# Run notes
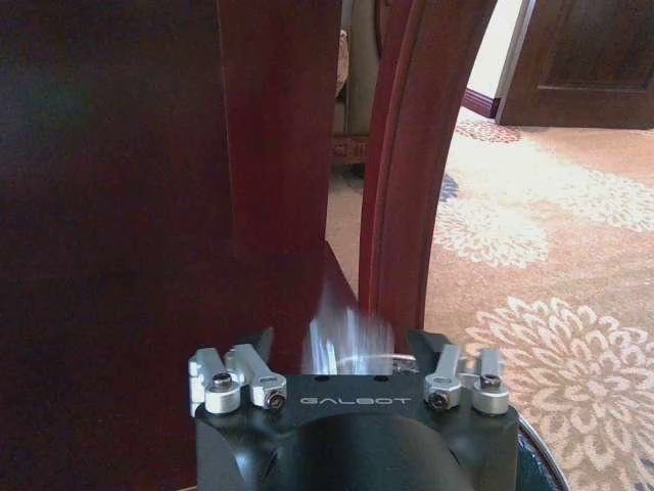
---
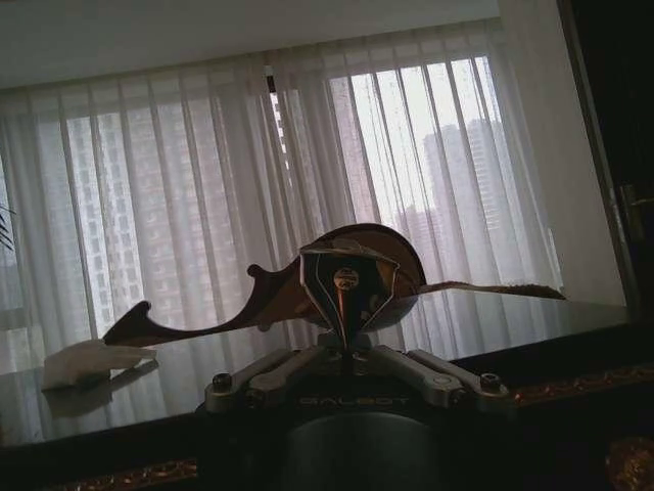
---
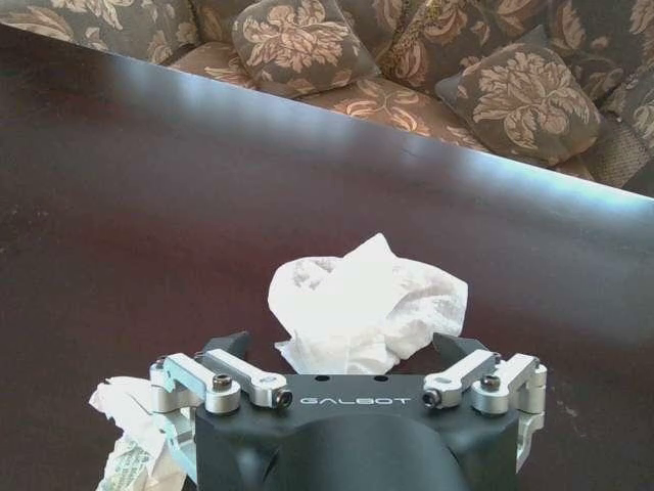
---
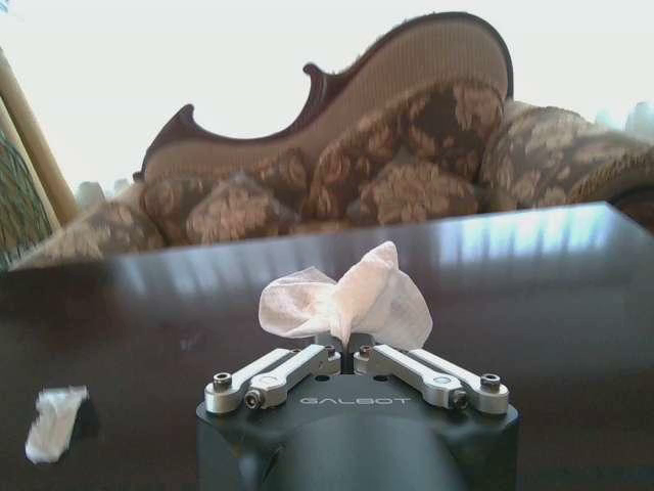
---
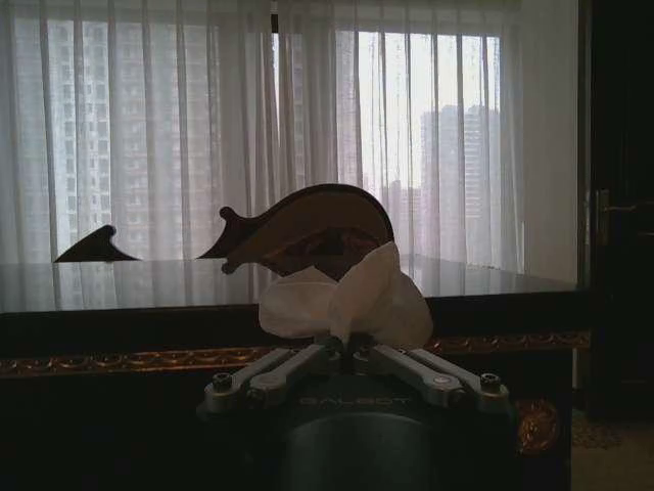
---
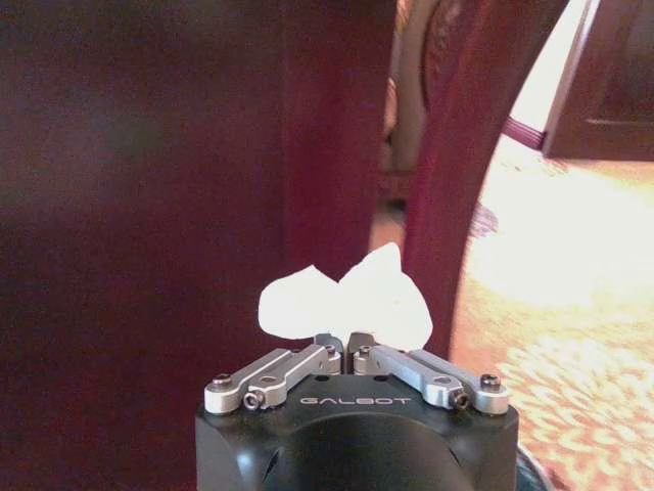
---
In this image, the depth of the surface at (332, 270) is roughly 0.80 metres.
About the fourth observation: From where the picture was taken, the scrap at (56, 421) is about 0.32 metres away.
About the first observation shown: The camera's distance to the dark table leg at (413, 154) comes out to 0.35 metres.
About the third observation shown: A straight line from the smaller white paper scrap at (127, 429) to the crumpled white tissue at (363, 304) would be 0.13 metres long.
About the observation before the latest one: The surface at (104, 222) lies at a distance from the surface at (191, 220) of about 0.50 metres.
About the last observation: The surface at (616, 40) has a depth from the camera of 1.62 metres.
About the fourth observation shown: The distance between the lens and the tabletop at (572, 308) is 0.39 metres.
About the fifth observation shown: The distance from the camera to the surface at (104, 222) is 2.36 metres.
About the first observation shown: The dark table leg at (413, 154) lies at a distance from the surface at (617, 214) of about 1.15 metres.
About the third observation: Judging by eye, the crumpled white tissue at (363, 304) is 0.22 metres from the camera.
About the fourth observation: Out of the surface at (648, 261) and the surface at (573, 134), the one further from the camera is the surface at (573, 134).
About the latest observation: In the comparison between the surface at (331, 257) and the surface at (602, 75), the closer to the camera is the surface at (331, 257).
